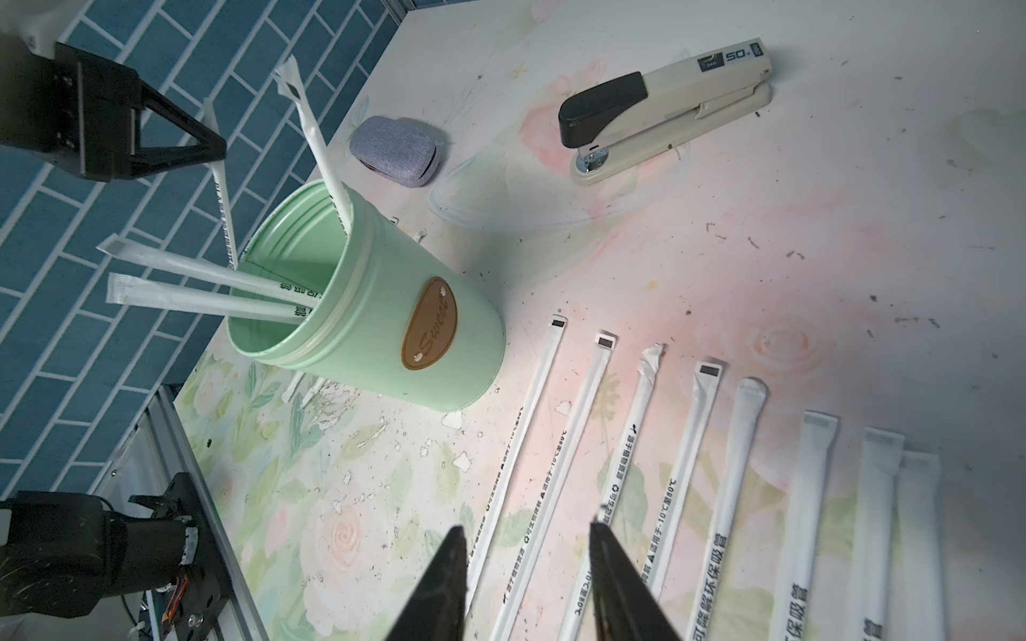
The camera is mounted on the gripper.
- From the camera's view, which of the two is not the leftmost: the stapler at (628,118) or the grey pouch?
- The stapler.
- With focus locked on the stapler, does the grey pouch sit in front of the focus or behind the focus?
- Behind the focus.
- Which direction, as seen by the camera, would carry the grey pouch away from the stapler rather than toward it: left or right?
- Left.
